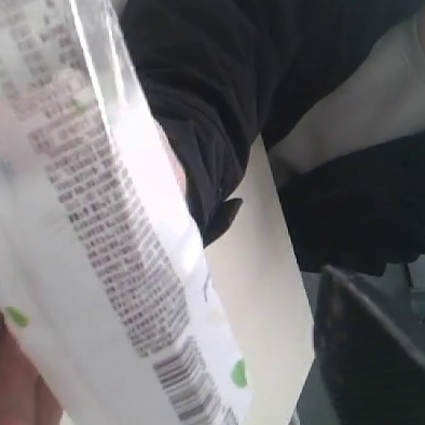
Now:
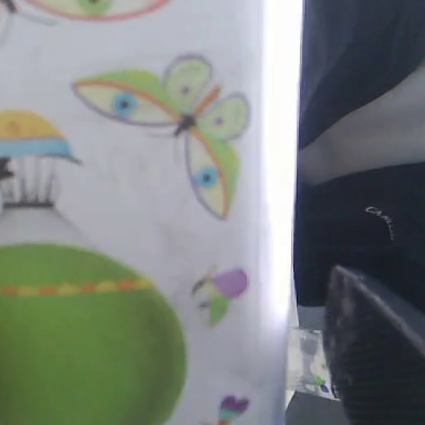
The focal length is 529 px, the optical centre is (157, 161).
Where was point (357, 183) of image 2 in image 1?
[341, 165]
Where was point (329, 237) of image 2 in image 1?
[324, 218]
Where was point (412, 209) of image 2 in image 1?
[393, 182]
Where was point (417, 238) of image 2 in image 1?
[402, 208]
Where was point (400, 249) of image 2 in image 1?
[389, 220]
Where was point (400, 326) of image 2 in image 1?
on the gripper
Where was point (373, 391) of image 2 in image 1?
on the gripper
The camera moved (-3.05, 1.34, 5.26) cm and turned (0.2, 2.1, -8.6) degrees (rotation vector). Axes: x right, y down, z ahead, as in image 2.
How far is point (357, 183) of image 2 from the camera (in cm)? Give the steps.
Same point in image 1: (341, 165)
Lens distortion: small
With the camera's turn undone = (341, 165) rotated by (-0.2, -2.1, 8.6) degrees = (317, 192)
Shift in x = 317 - 357 = -40 px
Pixels from centre = 317 - 157 = 160 px
Depth = (focal length × move right - pixels from centre × move ahead) / shift = (529 × (-3.05) - 160 × 5.26) / (-40) = (-1613.45 - 841.6) / (-40) = -2455.05 / (-40) = 61.4 cm
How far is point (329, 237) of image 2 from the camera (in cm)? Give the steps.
Same point in image 1: (324, 218)
Lens distortion: small
With the camera's turn undone = (324, 218) rotated by (-0.2, -2.1, 8.6) degrees = (293, 242)
Shift in x = 293 - 329 = -36 px
Pixels from centre = 293 - 157 = 136 px
Depth = (focal length × move right - pixels from centre × move ahead) / shift = (529 × (-3.05) - 136 × 5.26) / (-36) = (-1613.45 - 715.36) / (-36) = -2328.81 / (-36) = 64.7 cm
